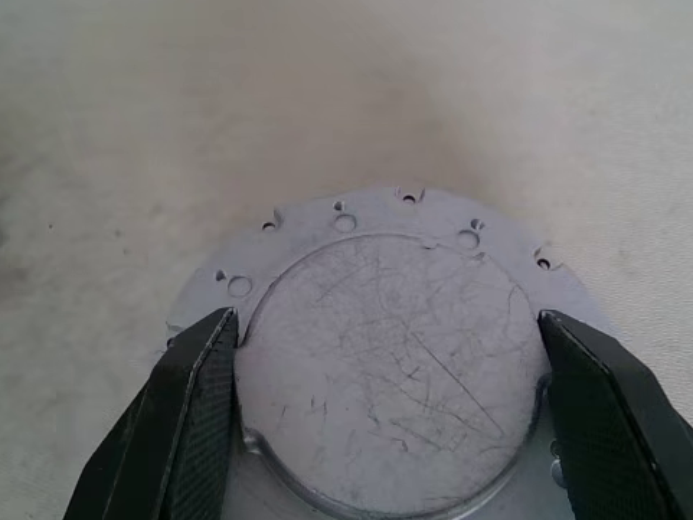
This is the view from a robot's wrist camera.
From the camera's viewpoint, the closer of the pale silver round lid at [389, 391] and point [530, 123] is the pale silver round lid at [389, 391].
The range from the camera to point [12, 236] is 16 cm.
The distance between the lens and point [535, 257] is 11 cm.
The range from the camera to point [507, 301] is 10 cm.
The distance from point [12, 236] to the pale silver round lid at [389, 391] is 13 cm.
